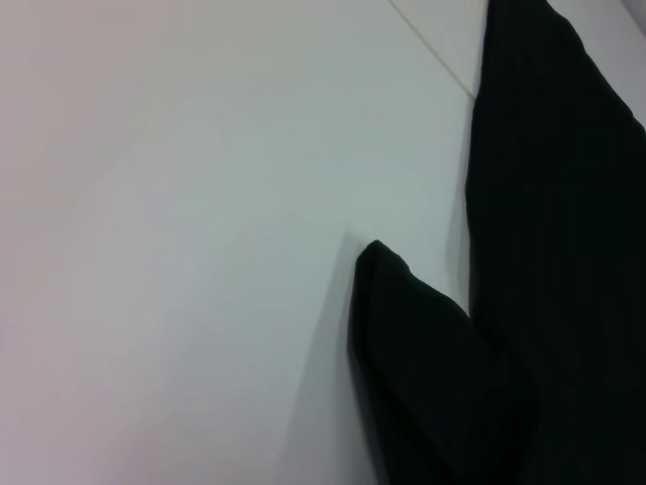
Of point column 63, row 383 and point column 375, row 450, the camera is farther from point column 375, row 450.
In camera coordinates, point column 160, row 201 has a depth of 190 mm.
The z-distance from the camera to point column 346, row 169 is 265 mm.
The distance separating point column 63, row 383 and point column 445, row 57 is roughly 309 mm.
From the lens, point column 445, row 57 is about 380 mm away.
